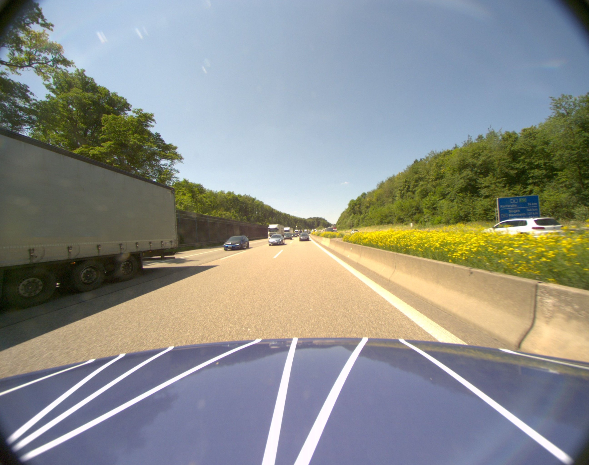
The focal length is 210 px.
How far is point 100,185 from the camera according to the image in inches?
261

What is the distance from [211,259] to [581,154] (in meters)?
43.7

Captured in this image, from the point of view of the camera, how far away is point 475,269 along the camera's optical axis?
11.9ft

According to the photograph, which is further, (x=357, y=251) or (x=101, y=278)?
(x=357, y=251)

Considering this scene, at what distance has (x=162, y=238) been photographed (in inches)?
367

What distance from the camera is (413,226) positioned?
162ft

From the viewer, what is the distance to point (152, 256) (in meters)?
9.52

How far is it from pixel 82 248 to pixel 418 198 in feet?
200

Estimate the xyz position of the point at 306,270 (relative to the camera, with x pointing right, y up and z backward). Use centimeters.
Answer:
(49, -155, -905)

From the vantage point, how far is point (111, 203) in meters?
6.96

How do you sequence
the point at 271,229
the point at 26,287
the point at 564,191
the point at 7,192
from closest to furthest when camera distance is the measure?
the point at 7,192 → the point at 26,287 → the point at 564,191 → the point at 271,229

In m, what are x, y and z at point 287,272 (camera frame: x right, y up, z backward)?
(-0.36, -1.58, -8.71)

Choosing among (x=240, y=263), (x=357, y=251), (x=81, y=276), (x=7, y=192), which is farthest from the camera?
(x=240, y=263)

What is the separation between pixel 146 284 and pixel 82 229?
2.59 m

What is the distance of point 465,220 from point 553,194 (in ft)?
36.3

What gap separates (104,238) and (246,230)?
48.9 m

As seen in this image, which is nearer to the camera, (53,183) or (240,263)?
(53,183)

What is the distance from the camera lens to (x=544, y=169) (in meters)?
33.4

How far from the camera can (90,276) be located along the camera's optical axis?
20.6 feet

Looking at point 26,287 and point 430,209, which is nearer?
point 26,287

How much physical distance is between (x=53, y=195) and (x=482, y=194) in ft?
162

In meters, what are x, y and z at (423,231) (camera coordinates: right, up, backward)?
(22.55, 0.66, -36.50)

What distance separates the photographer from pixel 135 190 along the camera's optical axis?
26.5ft
